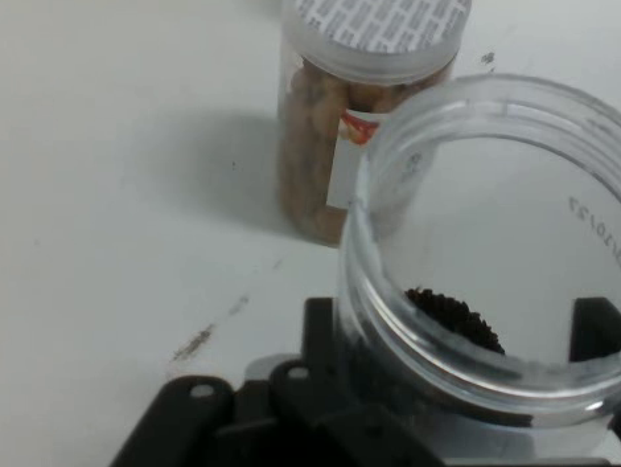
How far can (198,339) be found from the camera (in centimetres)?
32.4

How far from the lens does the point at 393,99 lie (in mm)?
273

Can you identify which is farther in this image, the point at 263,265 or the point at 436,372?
the point at 263,265

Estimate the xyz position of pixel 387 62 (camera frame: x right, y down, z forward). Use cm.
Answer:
(2.5, -5.5, 25.8)

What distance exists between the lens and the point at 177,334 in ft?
1.06

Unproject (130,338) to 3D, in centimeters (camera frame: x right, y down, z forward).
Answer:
(-7.2, 4.2, 32.2)

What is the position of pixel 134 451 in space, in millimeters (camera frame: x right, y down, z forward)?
(-26, 32, 120)

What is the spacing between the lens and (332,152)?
11.83 inches

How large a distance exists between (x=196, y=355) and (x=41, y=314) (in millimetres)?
65

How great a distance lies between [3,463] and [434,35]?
214 millimetres

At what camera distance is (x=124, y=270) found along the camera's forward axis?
339 millimetres

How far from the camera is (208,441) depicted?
13.0 cm

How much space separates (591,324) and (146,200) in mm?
232

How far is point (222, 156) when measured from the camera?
0.37m

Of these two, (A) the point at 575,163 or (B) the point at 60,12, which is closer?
(A) the point at 575,163

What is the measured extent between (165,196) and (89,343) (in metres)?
0.08

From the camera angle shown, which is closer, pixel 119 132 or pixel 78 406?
pixel 78 406

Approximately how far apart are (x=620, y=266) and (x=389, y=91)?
114 mm

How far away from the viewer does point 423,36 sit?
259 mm

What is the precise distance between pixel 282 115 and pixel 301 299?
7.7 centimetres

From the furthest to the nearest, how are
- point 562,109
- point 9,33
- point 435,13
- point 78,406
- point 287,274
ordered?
1. point 9,33
2. point 287,274
3. point 78,406
4. point 435,13
5. point 562,109

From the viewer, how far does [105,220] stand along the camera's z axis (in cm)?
35.1

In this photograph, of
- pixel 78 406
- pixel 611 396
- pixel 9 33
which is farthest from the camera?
pixel 9 33
